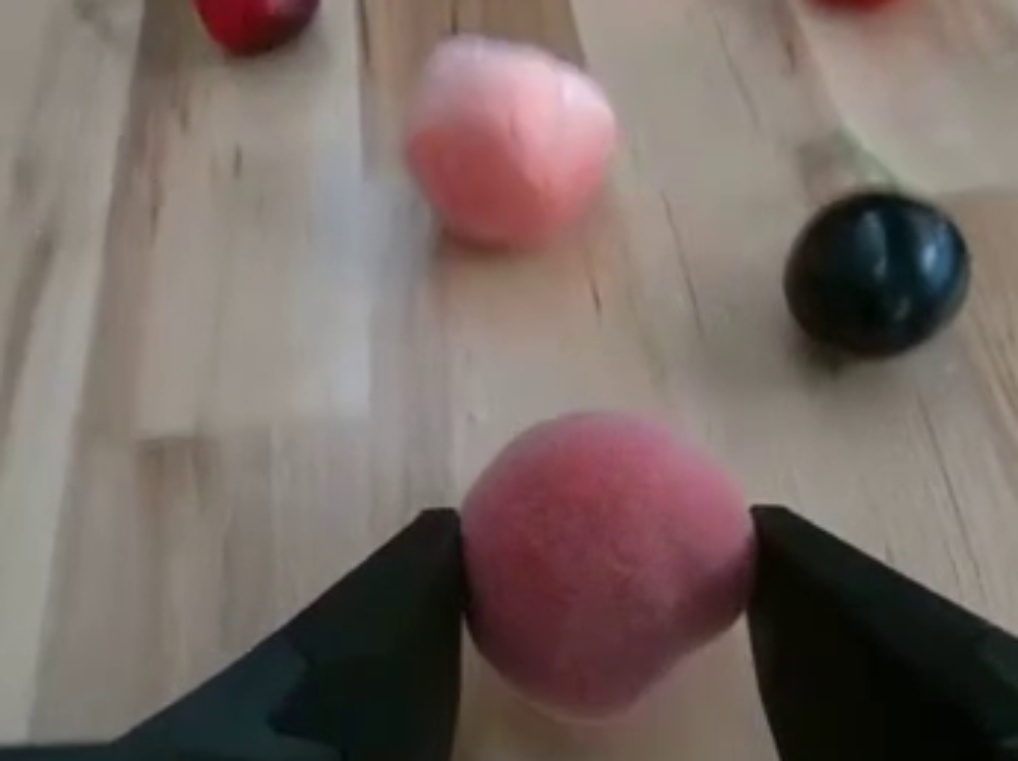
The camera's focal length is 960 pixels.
Q: To crop the black berry out of the photo while keeping the round pink fruit located at (603, 556), which edge should you trim from: top or bottom?
A. top B. bottom
A: A.
Q: Counting sideways only, which of the round pink fruit located at (603, 556) or the black berry sits farther from the right side of the frame?
A. the black berry B. the round pink fruit
A: B.
Q: Keeping the black berry visible while masking the round pink fruit located at (603, 556), from which side of the image should a card slide in: right or left?
A. left B. right
A: A.
